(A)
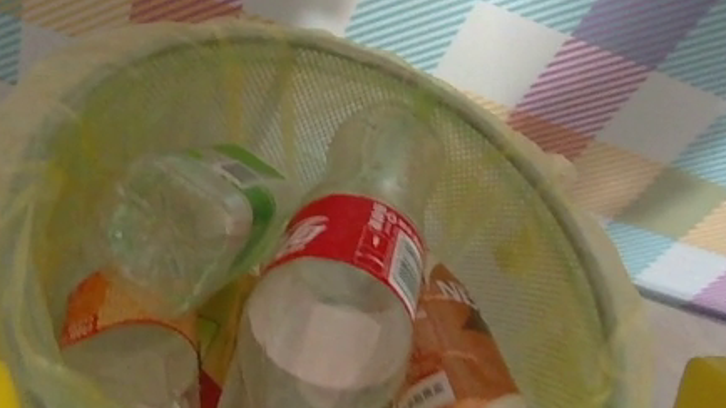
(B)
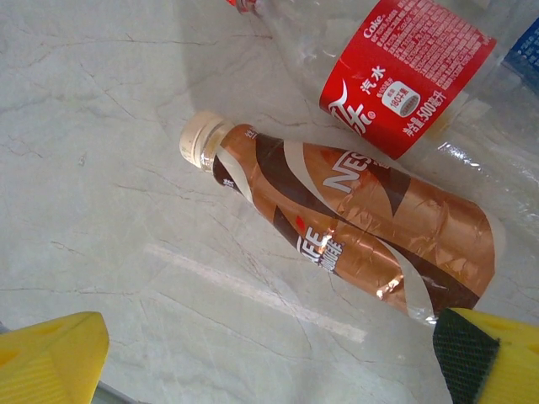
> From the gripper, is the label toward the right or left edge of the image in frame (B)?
right
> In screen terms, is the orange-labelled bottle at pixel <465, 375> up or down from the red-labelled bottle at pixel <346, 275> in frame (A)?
down
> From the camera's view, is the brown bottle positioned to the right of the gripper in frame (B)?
yes
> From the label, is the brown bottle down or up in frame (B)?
down
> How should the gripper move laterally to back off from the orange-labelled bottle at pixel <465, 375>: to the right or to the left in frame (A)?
left
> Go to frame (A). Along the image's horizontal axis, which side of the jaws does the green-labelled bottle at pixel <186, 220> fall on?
left
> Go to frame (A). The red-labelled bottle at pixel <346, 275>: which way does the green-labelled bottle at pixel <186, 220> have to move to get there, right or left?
right
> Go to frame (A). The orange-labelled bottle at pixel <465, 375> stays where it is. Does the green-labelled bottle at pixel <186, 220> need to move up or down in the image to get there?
down
